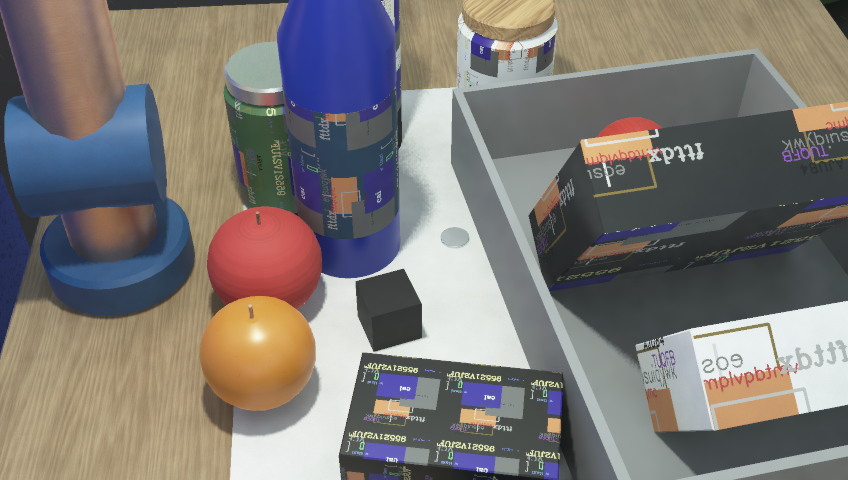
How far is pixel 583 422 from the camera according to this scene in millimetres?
583

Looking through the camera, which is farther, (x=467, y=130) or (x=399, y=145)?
(x=399, y=145)

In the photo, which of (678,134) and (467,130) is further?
(467,130)

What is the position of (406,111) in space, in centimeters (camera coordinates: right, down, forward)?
(-1.6, -11.4, 90.0)

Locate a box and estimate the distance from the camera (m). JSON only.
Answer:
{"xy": [692, 196], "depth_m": 0.605}

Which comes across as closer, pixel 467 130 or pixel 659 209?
pixel 659 209

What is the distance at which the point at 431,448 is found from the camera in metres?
0.566

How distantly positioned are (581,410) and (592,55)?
1.573ft

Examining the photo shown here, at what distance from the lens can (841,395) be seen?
56.8cm

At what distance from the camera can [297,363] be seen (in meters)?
0.629

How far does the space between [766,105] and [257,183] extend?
41.5 centimetres

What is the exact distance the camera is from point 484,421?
1.902ft

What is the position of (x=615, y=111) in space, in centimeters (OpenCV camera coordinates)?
(15.9, -10.7, 84.0)

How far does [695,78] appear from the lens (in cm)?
83.5

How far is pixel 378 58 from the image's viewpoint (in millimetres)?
632

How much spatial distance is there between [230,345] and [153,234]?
0.153 m

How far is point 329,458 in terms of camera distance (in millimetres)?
635

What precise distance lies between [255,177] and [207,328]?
16.7 centimetres
